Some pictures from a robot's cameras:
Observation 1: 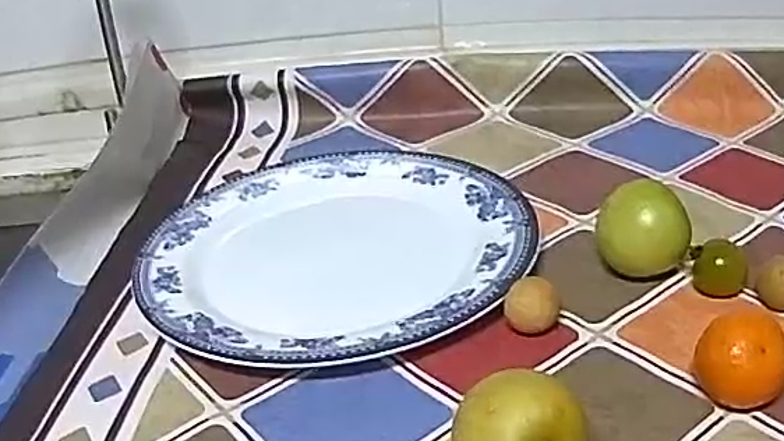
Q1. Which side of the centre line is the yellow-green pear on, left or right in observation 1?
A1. right

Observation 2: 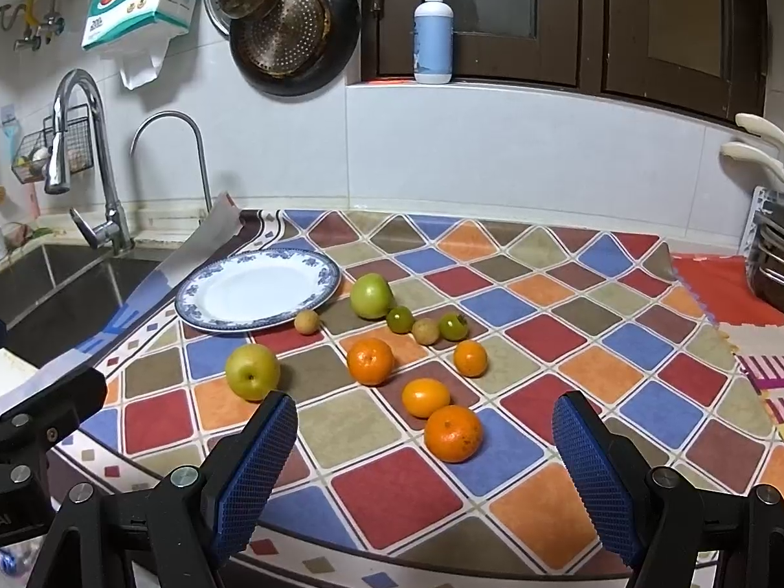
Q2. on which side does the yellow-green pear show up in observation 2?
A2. left

